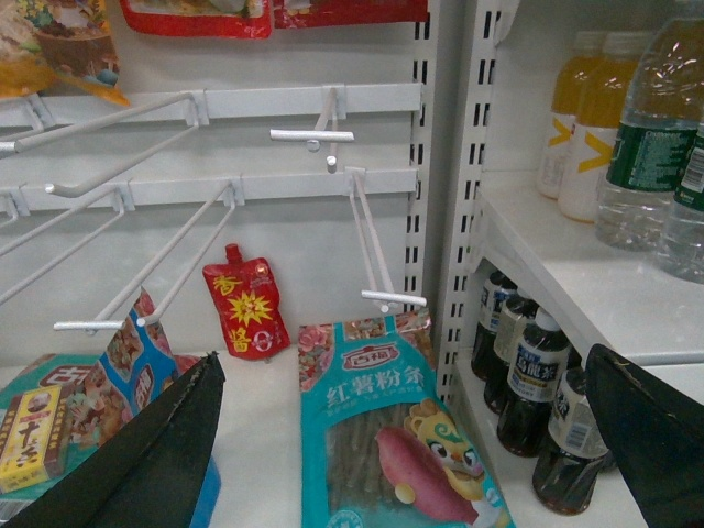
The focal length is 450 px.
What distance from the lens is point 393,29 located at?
482 mm

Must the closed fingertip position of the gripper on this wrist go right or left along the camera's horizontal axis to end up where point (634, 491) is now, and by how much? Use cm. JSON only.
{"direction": "right", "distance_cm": 4.5}

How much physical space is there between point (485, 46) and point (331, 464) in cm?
49.8

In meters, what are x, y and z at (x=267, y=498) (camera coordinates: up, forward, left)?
(-0.233, 0.463, 0.098)

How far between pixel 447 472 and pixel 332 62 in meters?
0.45

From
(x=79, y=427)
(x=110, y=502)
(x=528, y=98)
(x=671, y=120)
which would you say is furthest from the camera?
(x=528, y=98)

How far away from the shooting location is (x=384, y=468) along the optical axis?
17.39 inches

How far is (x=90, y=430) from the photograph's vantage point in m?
0.31

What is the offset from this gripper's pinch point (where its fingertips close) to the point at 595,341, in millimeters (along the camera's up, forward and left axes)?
(-24, 220, -162)

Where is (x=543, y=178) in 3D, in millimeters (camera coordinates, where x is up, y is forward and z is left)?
(123, 543, -226)

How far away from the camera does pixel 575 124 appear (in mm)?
448

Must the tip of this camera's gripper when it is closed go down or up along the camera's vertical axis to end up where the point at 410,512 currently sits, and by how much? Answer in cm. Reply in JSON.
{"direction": "down", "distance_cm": 19.4}

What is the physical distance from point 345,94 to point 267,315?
0.32 m

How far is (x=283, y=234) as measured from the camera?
59.2 cm

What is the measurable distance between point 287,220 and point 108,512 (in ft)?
1.76

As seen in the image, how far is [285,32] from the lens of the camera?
1.523 feet

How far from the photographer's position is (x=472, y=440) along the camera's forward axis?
62.9 centimetres

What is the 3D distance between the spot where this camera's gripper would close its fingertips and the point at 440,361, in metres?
0.67

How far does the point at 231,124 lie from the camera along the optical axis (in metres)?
0.51

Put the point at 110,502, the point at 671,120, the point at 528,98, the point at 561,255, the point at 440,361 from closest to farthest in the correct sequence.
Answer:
the point at 110,502
the point at 671,120
the point at 561,255
the point at 528,98
the point at 440,361

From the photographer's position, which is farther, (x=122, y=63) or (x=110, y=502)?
(x=122, y=63)

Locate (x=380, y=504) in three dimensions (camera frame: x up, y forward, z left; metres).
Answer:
(-0.215, 0.417, -0.018)

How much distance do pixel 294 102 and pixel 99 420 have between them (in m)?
0.36

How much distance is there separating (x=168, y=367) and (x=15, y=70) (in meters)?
0.32

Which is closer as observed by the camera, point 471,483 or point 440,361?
point 471,483

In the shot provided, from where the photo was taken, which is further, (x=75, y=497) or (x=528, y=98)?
(x=528, y=98)

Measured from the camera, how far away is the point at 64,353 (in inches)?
25.50
